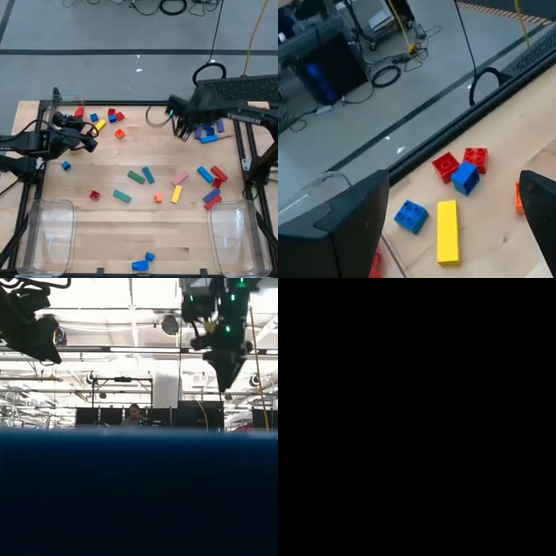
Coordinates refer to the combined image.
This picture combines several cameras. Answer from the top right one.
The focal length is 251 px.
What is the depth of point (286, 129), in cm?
225.1
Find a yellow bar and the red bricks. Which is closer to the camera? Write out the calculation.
Yellow bar: pixel (448, 232), depth ≈ 29.8 cm
Red bricks: pixel (475, 158), depth ≈ 34.6 cm
Comparison: 29.8 < 34.6
Answer: yellow bar
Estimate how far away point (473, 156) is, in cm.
35.6
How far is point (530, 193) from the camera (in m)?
0.095
